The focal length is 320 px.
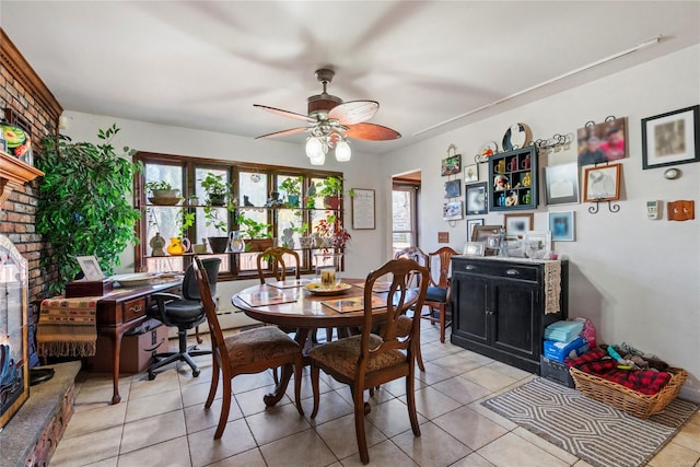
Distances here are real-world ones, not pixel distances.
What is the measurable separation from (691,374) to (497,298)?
133cm

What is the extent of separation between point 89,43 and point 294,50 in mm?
1290

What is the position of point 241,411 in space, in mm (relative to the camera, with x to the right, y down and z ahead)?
(-731, 1197, 2180)

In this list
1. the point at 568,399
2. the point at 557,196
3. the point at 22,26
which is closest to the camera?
the point at 22,26

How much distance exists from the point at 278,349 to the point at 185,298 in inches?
45.9

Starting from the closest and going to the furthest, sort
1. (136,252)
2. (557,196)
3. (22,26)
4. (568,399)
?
(22,26)
(568,399)
(557,196)
(136,252)

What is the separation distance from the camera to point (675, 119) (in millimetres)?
2305

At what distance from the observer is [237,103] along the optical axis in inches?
120

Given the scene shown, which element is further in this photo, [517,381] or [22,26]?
[517,381]

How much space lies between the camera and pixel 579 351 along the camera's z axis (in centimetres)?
262

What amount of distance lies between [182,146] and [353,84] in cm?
226

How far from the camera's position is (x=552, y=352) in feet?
8.50

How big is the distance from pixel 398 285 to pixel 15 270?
6.72 ft

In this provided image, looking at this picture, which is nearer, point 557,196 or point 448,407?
point 448,407

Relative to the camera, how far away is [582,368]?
2.40m

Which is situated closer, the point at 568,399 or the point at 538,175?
the point at 568,399

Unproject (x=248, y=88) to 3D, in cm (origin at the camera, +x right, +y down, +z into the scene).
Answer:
(-84, -121, 271)

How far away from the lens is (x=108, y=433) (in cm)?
195

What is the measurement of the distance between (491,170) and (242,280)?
3172 mm

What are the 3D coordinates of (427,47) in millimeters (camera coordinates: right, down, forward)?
(509, -1227, 2143)

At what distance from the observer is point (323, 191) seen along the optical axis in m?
4.64

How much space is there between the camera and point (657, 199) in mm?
2400

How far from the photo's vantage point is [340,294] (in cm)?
231
